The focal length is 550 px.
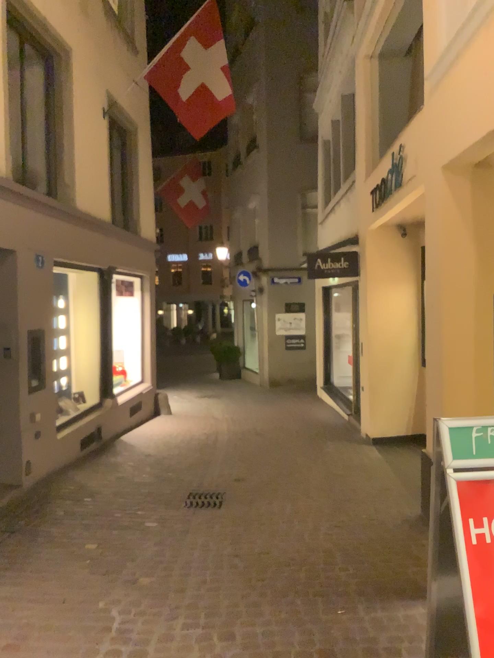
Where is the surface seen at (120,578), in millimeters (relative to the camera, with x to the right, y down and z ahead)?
(-789, 1622, 3490)

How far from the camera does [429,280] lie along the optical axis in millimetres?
4246

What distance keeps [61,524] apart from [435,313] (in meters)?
3.38

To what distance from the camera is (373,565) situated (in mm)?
3562

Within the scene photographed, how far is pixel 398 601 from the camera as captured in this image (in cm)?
310

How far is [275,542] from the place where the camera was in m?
4.02

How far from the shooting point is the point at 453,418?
213 centimetres

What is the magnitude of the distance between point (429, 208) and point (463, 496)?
106 inches

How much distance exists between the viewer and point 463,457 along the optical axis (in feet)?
6.70

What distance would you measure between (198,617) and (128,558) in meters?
0.93

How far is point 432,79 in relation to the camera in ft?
13.5

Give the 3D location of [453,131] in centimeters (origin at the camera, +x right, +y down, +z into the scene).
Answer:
(134, -124, 359)

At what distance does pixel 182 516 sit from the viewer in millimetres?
4605

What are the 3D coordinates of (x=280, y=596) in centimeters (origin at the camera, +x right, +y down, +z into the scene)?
(20, 161, 323)

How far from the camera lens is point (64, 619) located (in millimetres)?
3014
